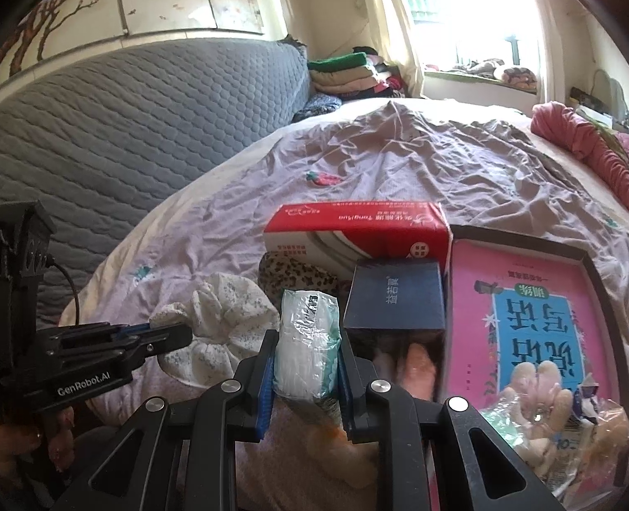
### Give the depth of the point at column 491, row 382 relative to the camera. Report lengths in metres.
0.154 metres

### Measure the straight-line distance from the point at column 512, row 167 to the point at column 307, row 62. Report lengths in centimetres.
161.8 centimetres

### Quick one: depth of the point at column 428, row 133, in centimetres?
61.0 centimetres

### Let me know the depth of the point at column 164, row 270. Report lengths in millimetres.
355 millimetres

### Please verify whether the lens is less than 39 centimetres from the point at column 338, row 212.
yes

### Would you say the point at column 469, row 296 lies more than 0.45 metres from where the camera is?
no

